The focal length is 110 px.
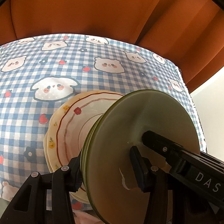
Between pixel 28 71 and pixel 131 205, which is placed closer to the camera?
pixel 131 205

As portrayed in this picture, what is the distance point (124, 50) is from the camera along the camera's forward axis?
0.40 m

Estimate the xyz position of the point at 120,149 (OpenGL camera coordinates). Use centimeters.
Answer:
(0.9, -3.7, -10.1)

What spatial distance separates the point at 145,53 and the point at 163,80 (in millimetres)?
173

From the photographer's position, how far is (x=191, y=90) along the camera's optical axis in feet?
2.12

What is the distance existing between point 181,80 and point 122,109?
1.887ft

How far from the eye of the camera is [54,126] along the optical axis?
14.3 centimetres

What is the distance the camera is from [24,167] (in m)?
0.12

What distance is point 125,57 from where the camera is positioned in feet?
1.24

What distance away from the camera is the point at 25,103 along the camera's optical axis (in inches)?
6.95

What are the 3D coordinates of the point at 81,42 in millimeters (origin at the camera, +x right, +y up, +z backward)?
(-120, 282, -345)

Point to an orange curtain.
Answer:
(91,15)

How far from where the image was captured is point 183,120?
0.10 m

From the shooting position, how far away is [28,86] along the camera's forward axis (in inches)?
7.71

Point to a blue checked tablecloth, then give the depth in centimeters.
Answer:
(21, 96), 17.9 centimeters

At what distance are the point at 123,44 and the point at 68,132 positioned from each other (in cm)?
44.9

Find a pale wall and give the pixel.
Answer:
[214,86]

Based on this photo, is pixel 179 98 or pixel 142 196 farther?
pixel 179 98

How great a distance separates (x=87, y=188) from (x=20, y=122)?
201mm

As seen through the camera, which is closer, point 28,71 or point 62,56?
point 28,71
